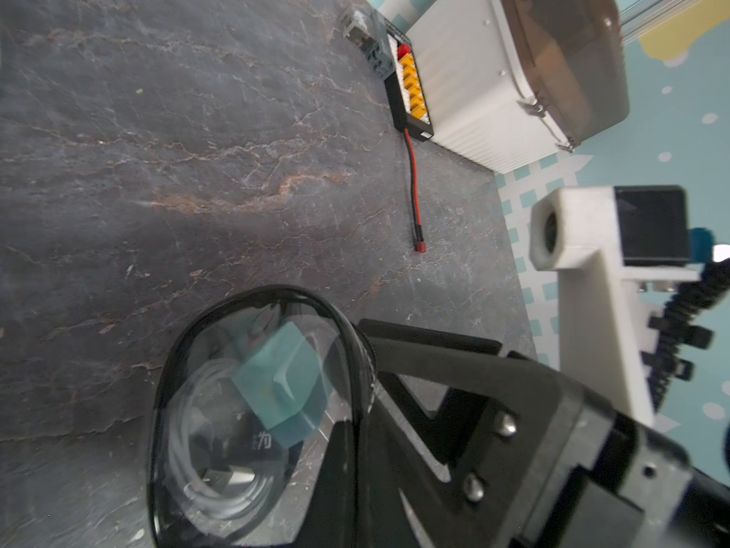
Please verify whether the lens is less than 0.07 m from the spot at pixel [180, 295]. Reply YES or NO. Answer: NO
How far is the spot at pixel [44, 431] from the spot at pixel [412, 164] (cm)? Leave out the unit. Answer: 35.5
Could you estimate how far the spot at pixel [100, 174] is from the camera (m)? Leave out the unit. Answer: 0.148
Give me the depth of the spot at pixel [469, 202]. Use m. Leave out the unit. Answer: 0.505
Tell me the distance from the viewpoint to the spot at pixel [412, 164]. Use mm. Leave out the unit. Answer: 363
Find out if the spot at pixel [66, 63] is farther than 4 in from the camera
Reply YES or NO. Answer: YES
